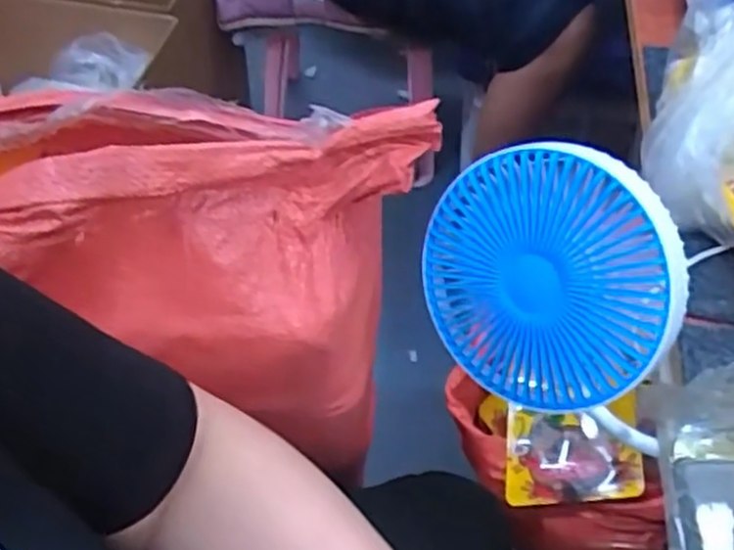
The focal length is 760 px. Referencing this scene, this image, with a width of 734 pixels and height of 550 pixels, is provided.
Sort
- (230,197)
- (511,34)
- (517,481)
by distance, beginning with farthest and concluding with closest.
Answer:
(511,34), (517,481), (230,197)

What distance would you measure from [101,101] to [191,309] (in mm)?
139

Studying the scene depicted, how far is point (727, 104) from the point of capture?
47.5 centimetres

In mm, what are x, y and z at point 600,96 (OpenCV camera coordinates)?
(397, -304, 1285)

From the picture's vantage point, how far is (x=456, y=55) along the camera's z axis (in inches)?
45.12

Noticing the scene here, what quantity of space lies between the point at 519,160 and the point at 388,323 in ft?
2.754

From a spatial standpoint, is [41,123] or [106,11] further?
[106,11]

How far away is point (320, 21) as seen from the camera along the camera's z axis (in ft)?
3.937

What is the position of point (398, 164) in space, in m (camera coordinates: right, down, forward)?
(0.019, -0.066, 0.450)

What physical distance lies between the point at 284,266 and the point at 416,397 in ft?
2.826

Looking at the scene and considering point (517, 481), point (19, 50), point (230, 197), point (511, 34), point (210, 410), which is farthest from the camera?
point (19, 50)

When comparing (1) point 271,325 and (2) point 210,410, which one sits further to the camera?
(1) point 271,325

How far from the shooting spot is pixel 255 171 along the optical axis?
0.440 m

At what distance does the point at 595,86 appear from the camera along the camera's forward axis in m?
1.288

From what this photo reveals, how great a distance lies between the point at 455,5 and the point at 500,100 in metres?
0.215

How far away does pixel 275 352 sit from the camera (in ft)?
1.570

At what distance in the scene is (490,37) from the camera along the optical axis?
106.9 cm

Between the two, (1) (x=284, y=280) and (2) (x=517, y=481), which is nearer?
(1) (x=284, y=280)

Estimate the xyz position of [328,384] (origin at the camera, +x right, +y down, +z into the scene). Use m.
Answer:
(-0.027, 0.075, 0.520)

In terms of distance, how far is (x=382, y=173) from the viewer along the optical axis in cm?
45.0

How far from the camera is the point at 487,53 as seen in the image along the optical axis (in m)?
1.101

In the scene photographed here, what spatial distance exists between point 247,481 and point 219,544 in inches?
1.16

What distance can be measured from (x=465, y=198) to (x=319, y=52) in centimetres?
132.6
